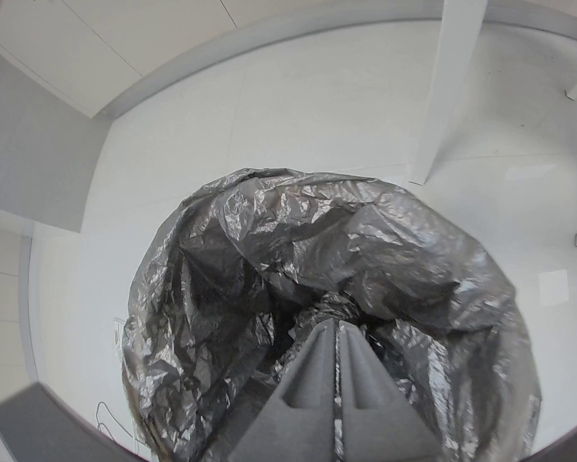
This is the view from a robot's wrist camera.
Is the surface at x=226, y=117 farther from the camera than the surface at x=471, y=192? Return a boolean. True
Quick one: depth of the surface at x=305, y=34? 47.5 cm
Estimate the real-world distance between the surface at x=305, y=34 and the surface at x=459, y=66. 58.5 cm
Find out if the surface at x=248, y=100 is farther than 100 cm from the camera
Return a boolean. False
